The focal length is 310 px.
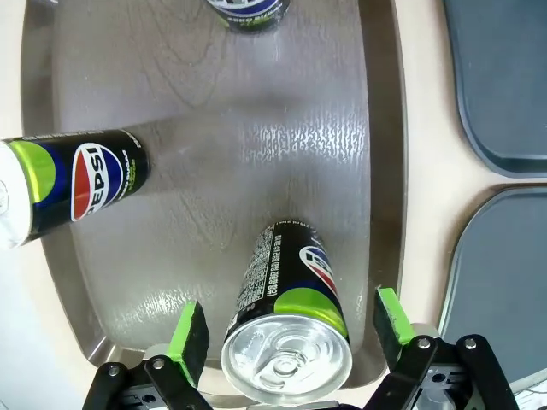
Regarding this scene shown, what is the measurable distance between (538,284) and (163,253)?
360 mm

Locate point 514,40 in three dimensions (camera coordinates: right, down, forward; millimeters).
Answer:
(190, -146, 165)

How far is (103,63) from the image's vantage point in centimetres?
18.6

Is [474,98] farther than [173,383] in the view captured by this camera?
Yes

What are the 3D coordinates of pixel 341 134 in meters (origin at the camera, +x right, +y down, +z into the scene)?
(0.041, -0.058, 0.199)

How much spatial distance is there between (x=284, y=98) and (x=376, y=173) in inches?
3.16

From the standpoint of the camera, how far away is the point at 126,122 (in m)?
0.200

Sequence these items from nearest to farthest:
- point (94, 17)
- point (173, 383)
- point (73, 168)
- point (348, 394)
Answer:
point (173, 383), point (73, 168), point (94, 17), point (348, 394)

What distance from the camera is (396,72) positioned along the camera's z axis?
166 mm

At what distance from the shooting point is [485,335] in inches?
9.89

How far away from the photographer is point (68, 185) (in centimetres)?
12.2

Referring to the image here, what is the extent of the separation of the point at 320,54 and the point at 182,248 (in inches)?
6.78

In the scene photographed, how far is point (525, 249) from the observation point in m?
0.221

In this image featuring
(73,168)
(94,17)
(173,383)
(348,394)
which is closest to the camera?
(173,383)

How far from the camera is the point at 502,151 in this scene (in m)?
0.196

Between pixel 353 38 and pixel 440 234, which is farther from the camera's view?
pixel 440 234

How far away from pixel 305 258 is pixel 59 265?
221 millimetres

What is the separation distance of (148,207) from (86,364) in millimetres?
232

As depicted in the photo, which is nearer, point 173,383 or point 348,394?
point 173,383

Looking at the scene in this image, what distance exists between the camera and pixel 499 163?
0.198 m

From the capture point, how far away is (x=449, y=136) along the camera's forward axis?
0.198 m

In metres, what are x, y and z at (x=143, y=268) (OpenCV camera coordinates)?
(-0.113, 0.039, 0.237)

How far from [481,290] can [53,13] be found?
17.86 inches
